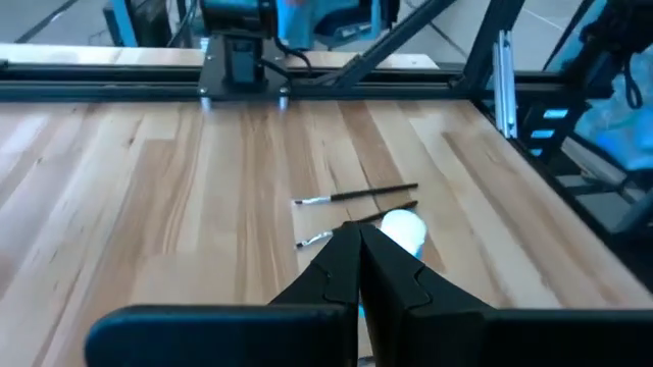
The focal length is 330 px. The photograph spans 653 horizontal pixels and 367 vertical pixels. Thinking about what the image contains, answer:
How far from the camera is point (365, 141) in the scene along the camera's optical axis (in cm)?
43.4

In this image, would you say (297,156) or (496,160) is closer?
(297,156)

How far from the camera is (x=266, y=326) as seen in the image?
3.4 centimetres

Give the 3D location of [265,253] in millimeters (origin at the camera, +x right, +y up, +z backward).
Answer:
(-56, -60, -295)

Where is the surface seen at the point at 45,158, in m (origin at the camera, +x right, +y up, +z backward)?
(-0.308, 0.030, -0.356)

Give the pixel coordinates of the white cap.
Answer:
(401, 229)

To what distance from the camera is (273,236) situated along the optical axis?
309 mm

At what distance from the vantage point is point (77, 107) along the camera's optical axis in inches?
16.87

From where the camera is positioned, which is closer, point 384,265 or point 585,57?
point 384,265

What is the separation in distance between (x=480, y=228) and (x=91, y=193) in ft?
1.294

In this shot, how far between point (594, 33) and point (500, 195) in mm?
399

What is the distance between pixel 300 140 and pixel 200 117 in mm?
139

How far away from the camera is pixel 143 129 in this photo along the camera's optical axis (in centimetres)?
40.8

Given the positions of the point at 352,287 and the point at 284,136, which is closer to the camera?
the point at 352,287

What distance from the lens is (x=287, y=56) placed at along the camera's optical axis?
570 millimetres

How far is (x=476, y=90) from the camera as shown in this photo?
20.99 inches

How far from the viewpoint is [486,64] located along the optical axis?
1.656ft

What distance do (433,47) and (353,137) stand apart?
306.8 centimetres
